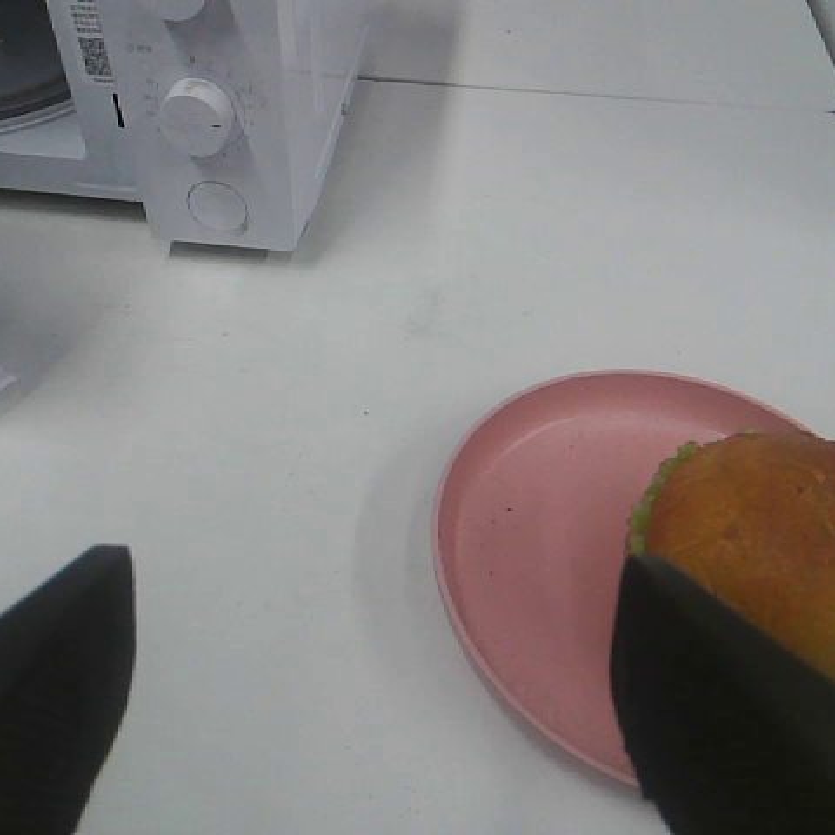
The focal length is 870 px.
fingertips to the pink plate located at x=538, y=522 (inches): 11
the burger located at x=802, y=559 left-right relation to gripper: right
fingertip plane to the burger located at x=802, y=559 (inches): 5
